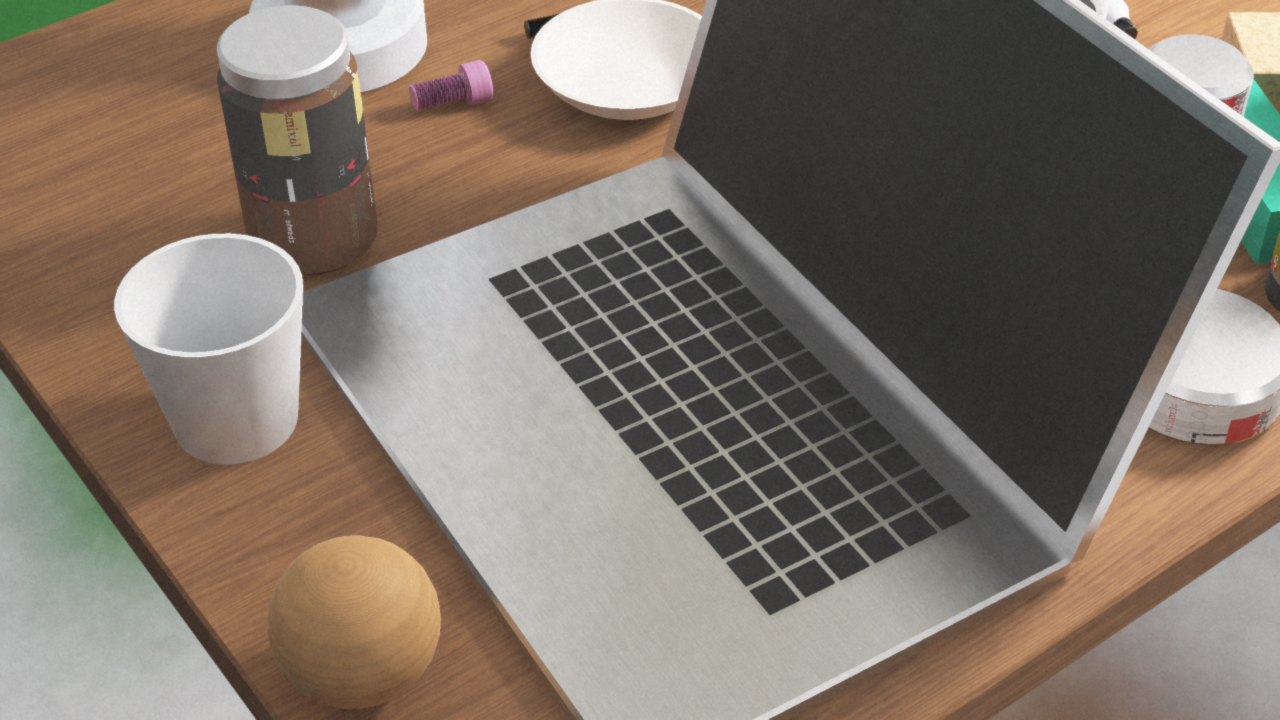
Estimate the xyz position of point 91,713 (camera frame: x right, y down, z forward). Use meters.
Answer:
(-0.480, 0.309, 1.692)

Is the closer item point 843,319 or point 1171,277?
point 1171,277

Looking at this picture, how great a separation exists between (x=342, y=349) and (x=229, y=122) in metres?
0.128

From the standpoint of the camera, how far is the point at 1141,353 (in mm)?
820

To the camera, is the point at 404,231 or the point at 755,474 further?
the point at 404,231

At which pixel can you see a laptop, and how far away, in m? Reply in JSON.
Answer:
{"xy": [807, 349], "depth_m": 0.972}

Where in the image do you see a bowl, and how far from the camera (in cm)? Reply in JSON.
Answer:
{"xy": [617, 56], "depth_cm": 117.3}

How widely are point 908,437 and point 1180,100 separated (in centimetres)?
22.0

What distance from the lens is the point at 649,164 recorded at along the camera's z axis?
3.552 feet

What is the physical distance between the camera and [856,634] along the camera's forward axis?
2.755 feet

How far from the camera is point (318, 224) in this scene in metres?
1.005

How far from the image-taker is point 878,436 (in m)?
0.925

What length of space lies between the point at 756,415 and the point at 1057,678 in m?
0.874

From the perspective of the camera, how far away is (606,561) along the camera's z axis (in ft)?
2.858

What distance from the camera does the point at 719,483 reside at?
2.966 ft

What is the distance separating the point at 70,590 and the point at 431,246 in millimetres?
910

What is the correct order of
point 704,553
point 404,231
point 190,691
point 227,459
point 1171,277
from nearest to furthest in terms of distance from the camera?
point 1171,277, point 704,553, point 227,459, point 404,231, point 190,691

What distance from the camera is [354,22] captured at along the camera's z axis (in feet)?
3.747

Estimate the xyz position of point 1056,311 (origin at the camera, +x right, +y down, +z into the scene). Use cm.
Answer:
(18.5, -2.1, 85.7)
